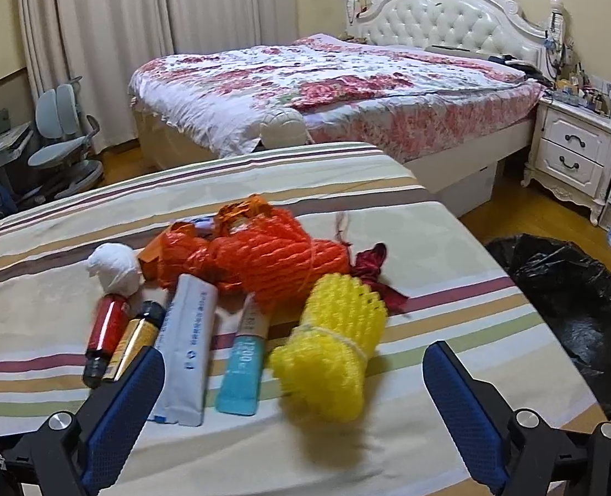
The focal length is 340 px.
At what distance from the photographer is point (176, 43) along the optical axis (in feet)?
7.522

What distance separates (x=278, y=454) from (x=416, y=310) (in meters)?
0.131

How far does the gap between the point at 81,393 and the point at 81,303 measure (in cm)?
9.5

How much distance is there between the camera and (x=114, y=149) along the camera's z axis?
2472mm

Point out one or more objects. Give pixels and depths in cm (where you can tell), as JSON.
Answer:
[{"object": "white tube", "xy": [187, 345], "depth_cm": 18.3}, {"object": "white nightstand", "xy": [575, 152]}, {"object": "yellow foam net", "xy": [330, 350]}, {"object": "desk chair", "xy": [63, 147], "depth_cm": 176.5}, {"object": "orange foam net", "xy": [272, 257]}, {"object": "gold bottle", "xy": [134, 339]}]

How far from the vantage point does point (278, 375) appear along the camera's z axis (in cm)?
15.0

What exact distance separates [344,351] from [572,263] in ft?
1.315

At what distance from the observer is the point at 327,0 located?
269.3 centimetres

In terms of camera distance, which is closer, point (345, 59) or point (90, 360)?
point (90, 360)

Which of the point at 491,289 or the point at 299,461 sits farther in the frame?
the point at 491,289

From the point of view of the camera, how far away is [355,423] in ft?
0.524

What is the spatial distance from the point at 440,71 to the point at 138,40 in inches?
90.12

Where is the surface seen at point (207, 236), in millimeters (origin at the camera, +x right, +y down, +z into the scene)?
(-83, -10, 280)

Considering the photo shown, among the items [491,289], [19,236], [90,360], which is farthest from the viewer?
[19,236]

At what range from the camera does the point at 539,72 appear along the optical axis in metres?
1.428

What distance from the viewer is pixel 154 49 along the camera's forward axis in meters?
2.209

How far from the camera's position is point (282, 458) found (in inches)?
5.72

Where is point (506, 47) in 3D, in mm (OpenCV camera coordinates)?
(1305, -1300, 1616)
